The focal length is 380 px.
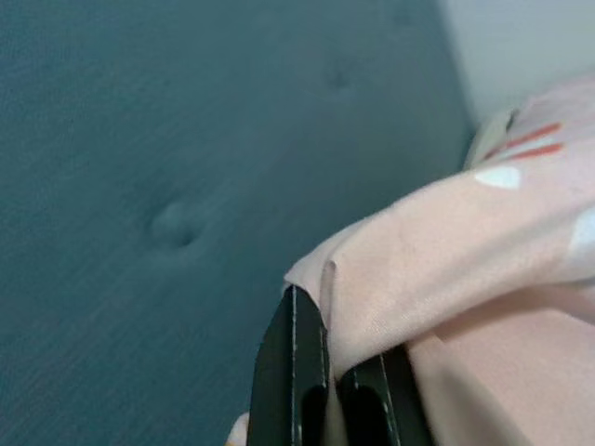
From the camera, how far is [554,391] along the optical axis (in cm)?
9.1

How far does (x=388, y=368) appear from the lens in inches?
2.83

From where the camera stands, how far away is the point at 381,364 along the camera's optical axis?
0.072 m

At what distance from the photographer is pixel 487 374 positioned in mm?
94

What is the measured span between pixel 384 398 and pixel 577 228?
0.064 m

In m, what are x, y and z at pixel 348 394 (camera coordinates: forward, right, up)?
(0.070, 0.009, -0.032)

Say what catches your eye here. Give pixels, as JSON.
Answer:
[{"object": "teal headboard", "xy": [167, 185]}]

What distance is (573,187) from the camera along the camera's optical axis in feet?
0.347

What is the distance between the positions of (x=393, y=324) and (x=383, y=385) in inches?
0.47

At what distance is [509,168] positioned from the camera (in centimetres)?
11.0

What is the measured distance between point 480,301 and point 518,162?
56 millimetres

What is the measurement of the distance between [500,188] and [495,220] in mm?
14

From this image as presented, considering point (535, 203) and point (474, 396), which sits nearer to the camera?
point (474, 396)

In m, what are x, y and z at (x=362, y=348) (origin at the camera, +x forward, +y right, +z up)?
(0.074, 0.012, -0.025)

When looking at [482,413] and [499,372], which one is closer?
[482,413]

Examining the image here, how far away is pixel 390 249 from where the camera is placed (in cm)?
8.7

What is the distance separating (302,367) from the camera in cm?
7.1
